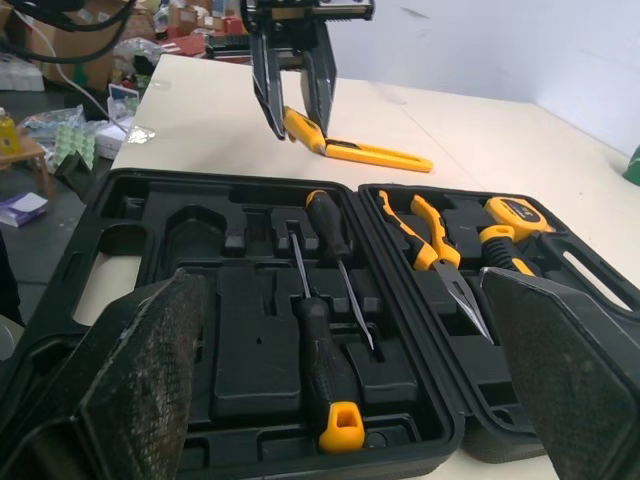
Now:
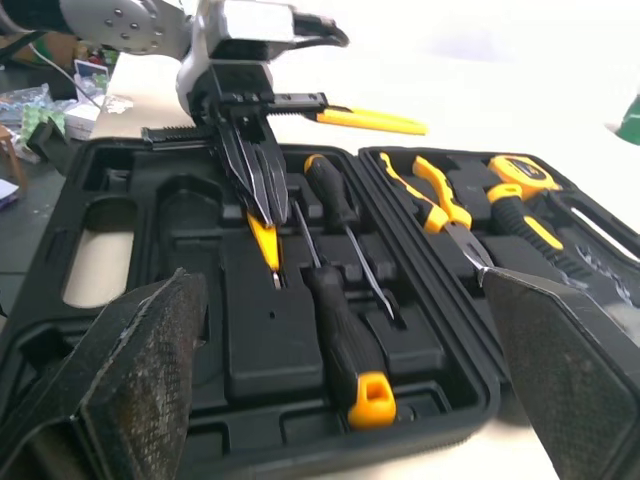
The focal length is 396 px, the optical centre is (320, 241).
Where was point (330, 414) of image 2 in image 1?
[306, 438]
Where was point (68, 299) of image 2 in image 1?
[77, 318]
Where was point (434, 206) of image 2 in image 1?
[425, 244]
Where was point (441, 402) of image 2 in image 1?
[412, 432]
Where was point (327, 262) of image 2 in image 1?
[317, 294]
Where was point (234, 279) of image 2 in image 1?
[228, 306]
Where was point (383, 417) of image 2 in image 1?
[351, 443]
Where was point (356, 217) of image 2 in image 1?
[349, 252]
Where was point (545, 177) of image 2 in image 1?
[539, 219]
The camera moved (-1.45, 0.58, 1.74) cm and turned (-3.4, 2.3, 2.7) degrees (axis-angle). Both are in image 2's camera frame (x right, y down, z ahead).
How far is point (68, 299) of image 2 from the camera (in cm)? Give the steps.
In image 1: (77, 318)
Lens distortion: small
With the camera's turn undone = (77, 318) rotated by (3.4, -2.3, -2.7) degrees = (61, 307)
Disparity in y = 307 - 299 = 8 px, too small to triangulate
Estimated depth ~ 18.6 cm
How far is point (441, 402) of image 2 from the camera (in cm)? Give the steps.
In image 1: (412, 432)
Lens distortion: small
With the camera's turn undone = (412, 432) rotated by (3.4, -2.3, -2.7) degrees = (401, 398)
Disparity in x = 401 - 441 = -40 px
Pixels from centre = 401 - 320 = 81 px
Depth = (focal length * move right - pixels from centre * move ahead) / disparity = (396 * (-1.45) - 81 * 1.74) / (-40) = (-574.2 - 140.94) / (-40) = -715.14 / (-40) = 17.9 cm
